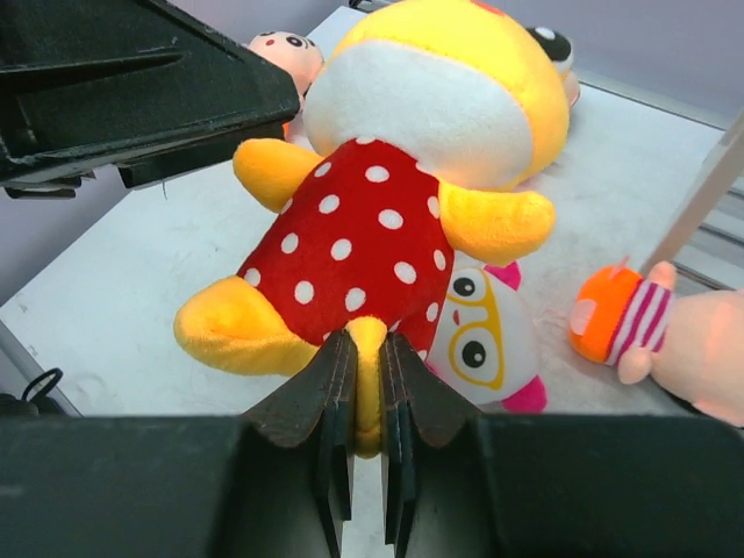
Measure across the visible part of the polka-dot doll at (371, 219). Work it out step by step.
Actual size ≈ 15.8 cm
Endpoints: (249, 374), (524, 28)
Size in the image = √((524 - 249)² + (374 - 28)²) = 442 px
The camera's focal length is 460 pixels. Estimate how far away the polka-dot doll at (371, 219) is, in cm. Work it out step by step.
Distance from the camera = focal length × actual size / size in the image = 460 × 15.8 / 442 = 16.4 cm
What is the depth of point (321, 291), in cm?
14.3
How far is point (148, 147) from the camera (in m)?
0.13
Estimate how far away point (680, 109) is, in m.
0.56
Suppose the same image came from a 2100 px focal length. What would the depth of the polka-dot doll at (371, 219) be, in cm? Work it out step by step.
Distance from the camera = focal length × actual size / size in the image = 2100 × 15.8 / 442 = 75.1 cm
